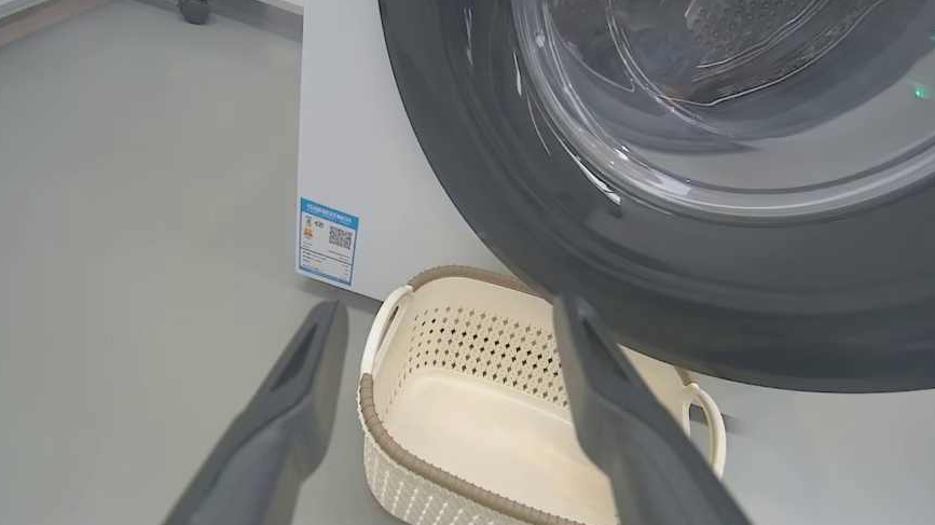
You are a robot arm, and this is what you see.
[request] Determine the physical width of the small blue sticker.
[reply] 2.4 in
